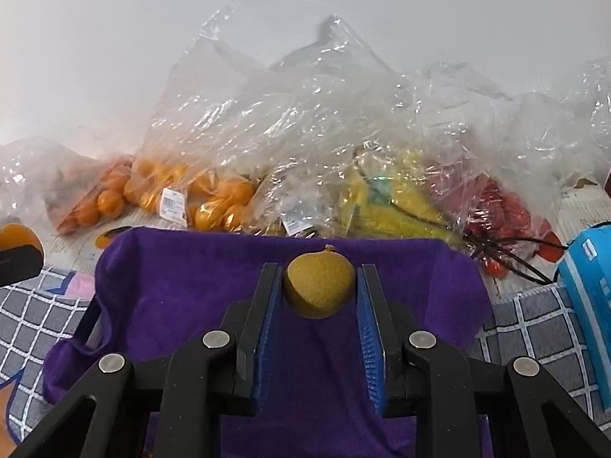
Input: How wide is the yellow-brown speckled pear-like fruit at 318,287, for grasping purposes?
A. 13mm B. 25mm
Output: B
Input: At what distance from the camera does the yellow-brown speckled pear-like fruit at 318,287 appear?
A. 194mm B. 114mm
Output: B
